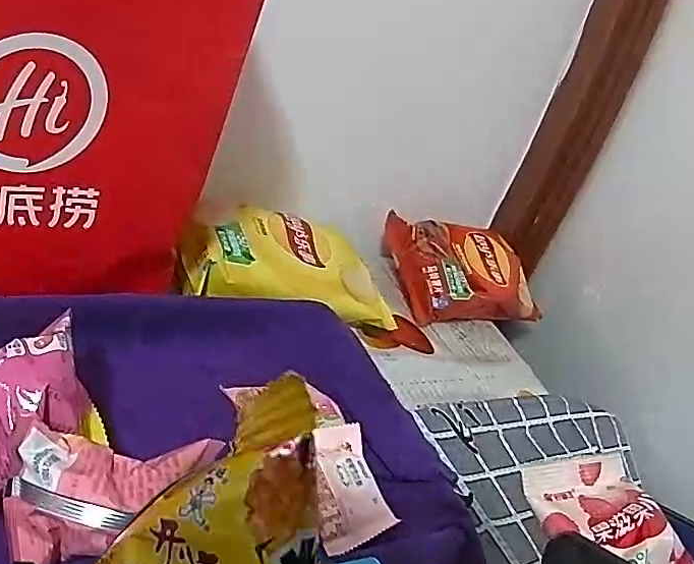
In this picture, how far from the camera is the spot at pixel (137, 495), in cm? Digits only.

23.0

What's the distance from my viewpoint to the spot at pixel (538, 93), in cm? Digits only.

69.0

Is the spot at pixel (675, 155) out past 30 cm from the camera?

Yes

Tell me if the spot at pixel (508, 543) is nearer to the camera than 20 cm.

No

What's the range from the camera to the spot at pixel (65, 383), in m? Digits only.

0.264

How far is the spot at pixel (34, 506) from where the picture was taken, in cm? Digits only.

22.2

